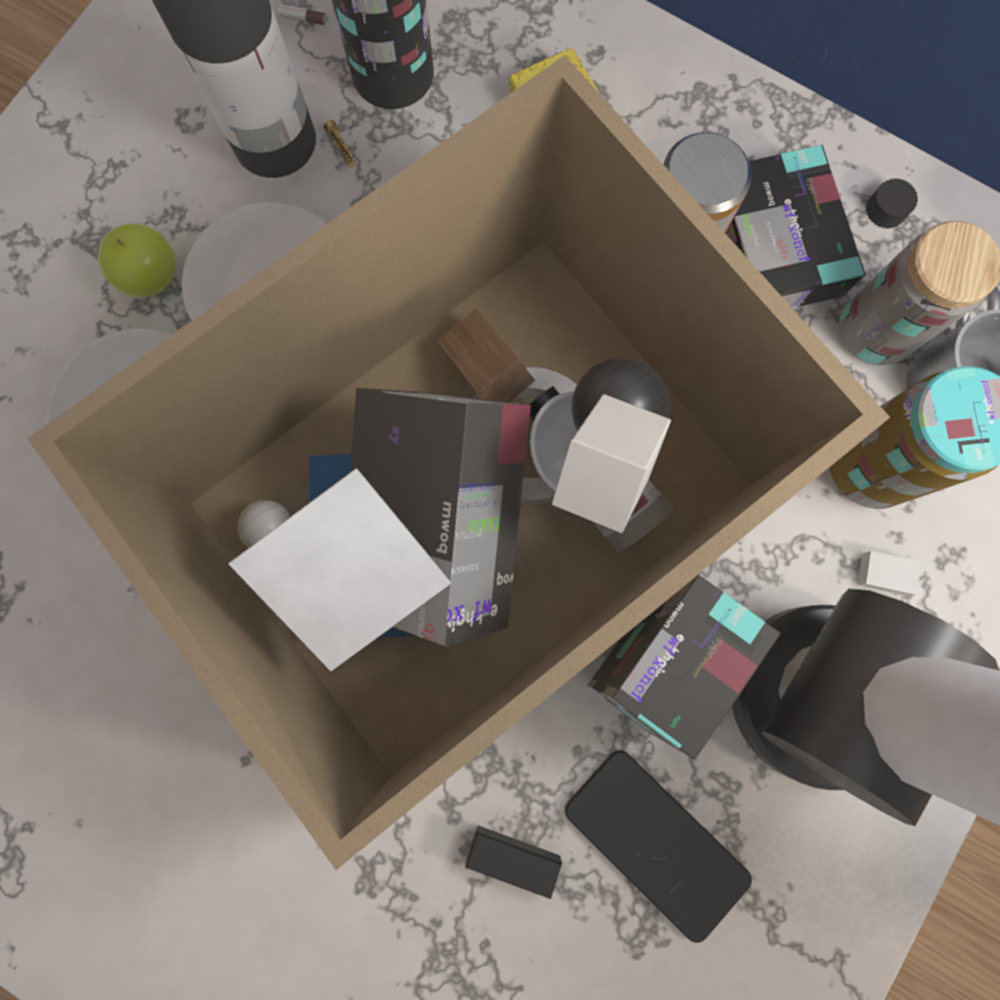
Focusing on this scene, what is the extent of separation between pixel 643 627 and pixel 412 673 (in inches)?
7.63

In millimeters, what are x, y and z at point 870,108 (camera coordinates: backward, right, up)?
(-979, 436, 461)

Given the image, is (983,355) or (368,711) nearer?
(368,711)

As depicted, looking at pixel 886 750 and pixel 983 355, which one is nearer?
pixel 886 750

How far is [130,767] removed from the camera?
661mm

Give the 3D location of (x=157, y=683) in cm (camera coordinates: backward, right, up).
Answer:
(-67.2, -27.7, -14.8)

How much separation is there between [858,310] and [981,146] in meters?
0.437

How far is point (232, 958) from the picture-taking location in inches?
25.08

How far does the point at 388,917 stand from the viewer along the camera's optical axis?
2.107ft

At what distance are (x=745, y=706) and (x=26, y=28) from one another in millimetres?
1890

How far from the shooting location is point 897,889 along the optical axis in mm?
647

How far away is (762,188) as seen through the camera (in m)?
0.696

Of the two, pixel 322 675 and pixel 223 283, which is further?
pixel 223 283

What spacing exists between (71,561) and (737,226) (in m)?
0.618

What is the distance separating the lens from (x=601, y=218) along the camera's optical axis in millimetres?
605

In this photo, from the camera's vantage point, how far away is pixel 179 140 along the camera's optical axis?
753 mm

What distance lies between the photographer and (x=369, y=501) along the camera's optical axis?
0.503m
